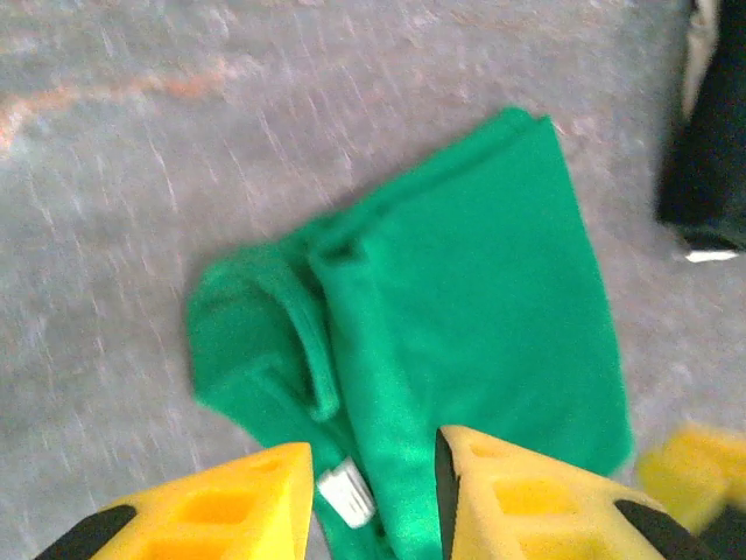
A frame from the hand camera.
Move the jaws to point at the white label at (343, 487): how far each way (cm)? 1.4 cm left, then 11.0 cm down.
Left or right of the gripper: the green cloth at (428, 306)? Right.
What's the approach-axis offset to the green cloth at (428, 306) from the fingertips (cm)? 12.9 cm.
